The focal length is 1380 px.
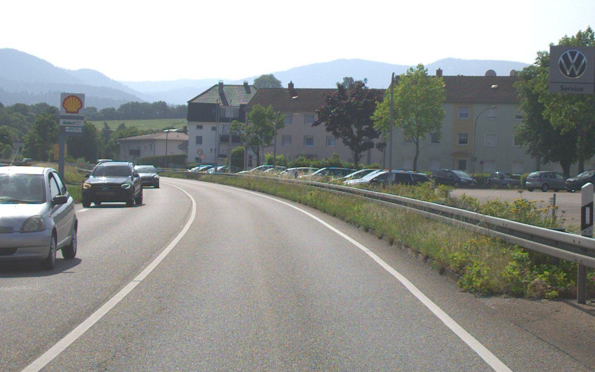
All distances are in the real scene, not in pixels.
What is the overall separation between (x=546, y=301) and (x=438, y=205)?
10910 millimetres

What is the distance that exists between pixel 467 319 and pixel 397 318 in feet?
2.46

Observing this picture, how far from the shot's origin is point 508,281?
54.7 ft

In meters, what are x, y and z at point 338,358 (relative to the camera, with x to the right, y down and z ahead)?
(0.33, 1.37, 11.07)

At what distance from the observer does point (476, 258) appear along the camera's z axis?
18.1m

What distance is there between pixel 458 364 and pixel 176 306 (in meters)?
5.05

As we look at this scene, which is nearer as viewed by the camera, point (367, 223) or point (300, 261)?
point (300, 261)

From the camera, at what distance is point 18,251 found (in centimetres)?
2080

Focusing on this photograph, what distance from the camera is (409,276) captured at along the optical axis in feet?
63.8

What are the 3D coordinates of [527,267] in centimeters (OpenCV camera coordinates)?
(280, 99, 1679)

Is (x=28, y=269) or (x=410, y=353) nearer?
(x=410, y=353)

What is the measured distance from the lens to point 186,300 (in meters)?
15.8

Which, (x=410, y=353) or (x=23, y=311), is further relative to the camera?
(x=23, y=311)

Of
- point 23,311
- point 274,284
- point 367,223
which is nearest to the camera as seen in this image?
point 23,311

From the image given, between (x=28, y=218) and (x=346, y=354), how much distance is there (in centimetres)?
1028

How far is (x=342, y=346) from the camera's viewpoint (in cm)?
1188

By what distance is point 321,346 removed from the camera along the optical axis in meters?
11.8

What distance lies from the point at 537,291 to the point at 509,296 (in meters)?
0.33

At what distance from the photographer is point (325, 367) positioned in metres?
10.5

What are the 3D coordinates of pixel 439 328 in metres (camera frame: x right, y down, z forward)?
(1.36, 1.36, 13.23)

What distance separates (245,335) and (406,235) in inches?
538

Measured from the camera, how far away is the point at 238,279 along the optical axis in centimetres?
1892

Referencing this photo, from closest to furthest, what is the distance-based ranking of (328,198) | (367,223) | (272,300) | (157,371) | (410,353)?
(157,371) → (410,353) → (272,300) → (367,223) → (328,198)
